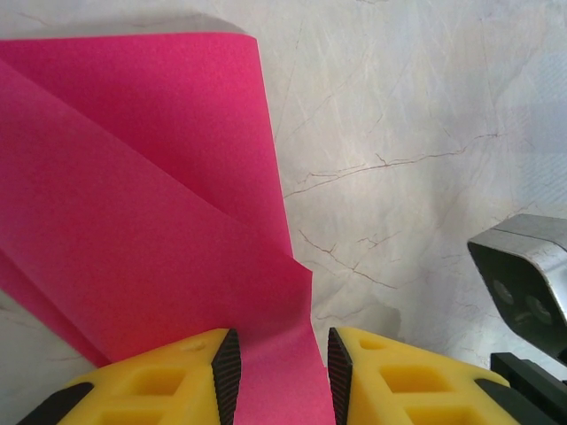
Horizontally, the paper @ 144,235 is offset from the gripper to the left.
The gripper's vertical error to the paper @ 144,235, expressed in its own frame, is 0.036m up.
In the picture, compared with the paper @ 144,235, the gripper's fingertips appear lower.
